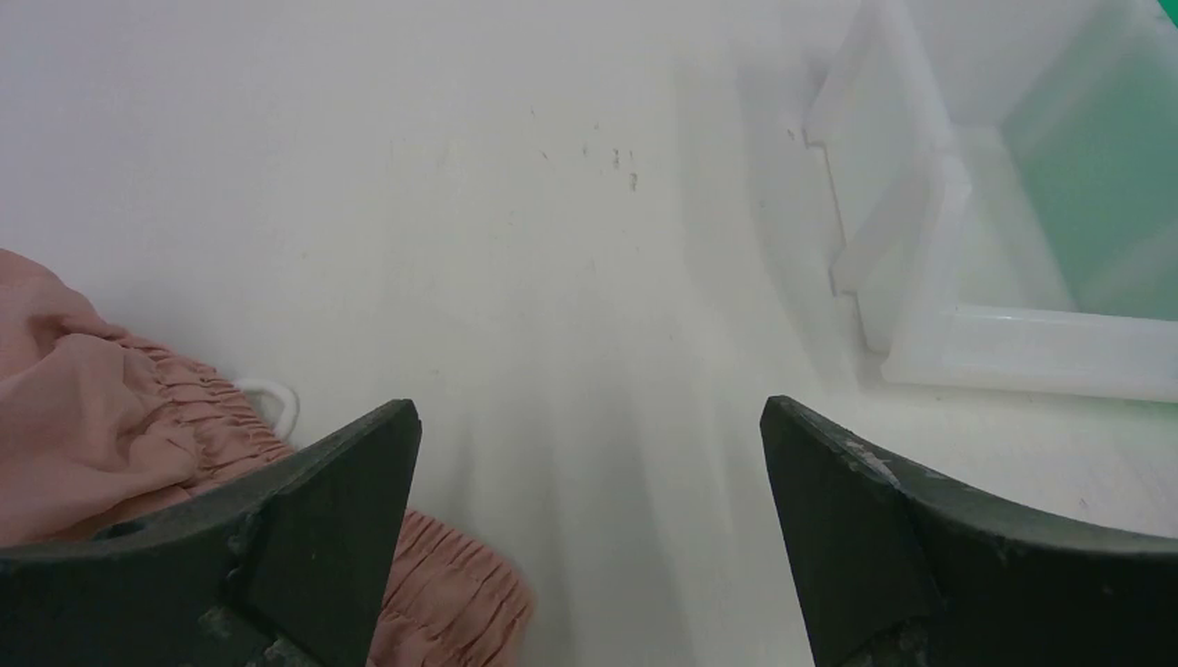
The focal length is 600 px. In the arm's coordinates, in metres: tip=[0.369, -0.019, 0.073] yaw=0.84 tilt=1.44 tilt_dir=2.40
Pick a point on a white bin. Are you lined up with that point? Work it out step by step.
White bin: at (992, 121)
Going straight down, the gripper lands at: (583, 492)
Error right in the picture ≈ 0.216 m
Error up in the picture ≈ 0.198 m
Picture right, in the arm's axes = (cos(yaw), sin(yaw)) = (cos(0.84), sin(0.84)) = (0.667, 0.745)
Picture up, in the arm's axes = (-sin(yaw), cos(yaw)) = (-0.745, 0.667)
Move = error right × picture right + error up × picture up = 0.216 × (0.667, 0.745) + 0.198 × (-0.745, 0.667) = (-0.003, 0.293) m
Goal = tip + move = (0.369, -0.019) + (-0.003, 0.293) = (0.366, 0.274) m
Distance to move = √((-0.003)² + 0.293²) = 0.293 m
Lined up (within 0.02 m)? 0.293 ≥ 0.02, so no
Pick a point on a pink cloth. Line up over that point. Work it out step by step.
Pink cloth: at (132, 430)
Going straight down, the gripper lands at: (583, 492)
Error right in the picture ≈ -0.122 m
Error up in the picture ≈ 0.002 m
Picture right, in the arm's axes = (cos(yaw), sin(yaw)) = (cos(0.84), sin(0.84)) = (0.667, 0.745)
Picture up, in the arm's axes = (-sin(yaw), cos(yaw)) = (-0.745, 0.667)
Move = error right × picture right + error up × picture up = -0.122 × (0.667, 0.745) + 0.002 × (-0.745, 0.667) = (-0.083, -0.090) m
Goal = tip + move = (0.369, -0.019) + (-0.083, -0.090) = (0.286, -0.109) m
Distance to move = √((-0.083)² + (-0.090)²) = 0.122 m
Lined up before moving (within 0.02 m)? 0.122 ≥ 0.02, so no
